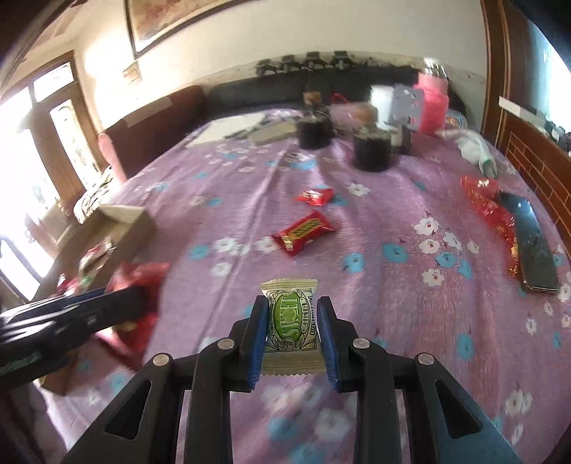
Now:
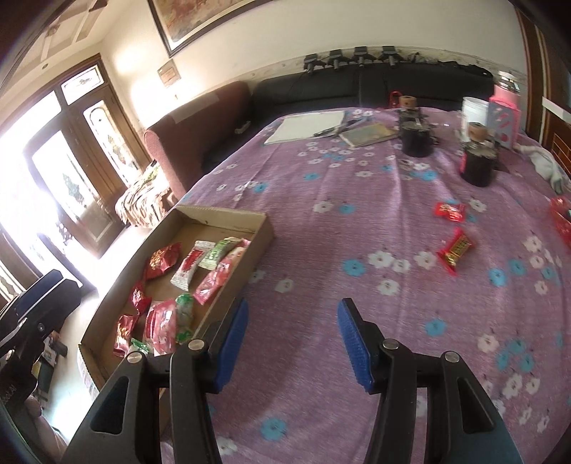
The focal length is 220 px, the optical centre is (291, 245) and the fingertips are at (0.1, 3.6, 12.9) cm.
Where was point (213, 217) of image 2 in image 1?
[118, 214]
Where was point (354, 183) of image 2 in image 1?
[231, 178]
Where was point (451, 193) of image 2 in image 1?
[325, 179]
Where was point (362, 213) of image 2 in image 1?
[226, 205]
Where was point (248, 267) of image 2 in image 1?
[123, 253]
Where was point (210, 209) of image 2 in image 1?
[115, 207]
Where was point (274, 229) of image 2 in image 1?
[157, 222]
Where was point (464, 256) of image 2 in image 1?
[315, 240]
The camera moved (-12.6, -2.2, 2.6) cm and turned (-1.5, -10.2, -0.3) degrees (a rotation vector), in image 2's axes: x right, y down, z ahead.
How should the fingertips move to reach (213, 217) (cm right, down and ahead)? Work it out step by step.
In image 1: (118, 214)
Lens distortion: too large to triangulate
Depth by eye: about 31.4 cm
Right of the camera: about -11.7 cm
Down from the camera: about -4.2 cm
Offset = (right, down, depth) - fingertips = (-11.7, -4.2, 31.4) - (0.1, 3.6, 12.9) = (-11.8, -7.8, 18.5) cm
Between the fingers? no
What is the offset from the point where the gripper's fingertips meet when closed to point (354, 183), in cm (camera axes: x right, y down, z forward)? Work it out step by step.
In image 1: (231, 178)
Lens distortion: too large to triangulate
Depth by eye: about 30.8 cm
Right of the camera: about 9.4 cm
Down from the camera: about -9.2 cm
Offset = (right, down, depth) - fingertips = (9.4, -9.2, 30.8) - (0.1, 3.6, 12.9) = (9.3, -12.8, 17.9) cm
Between the fingers? no
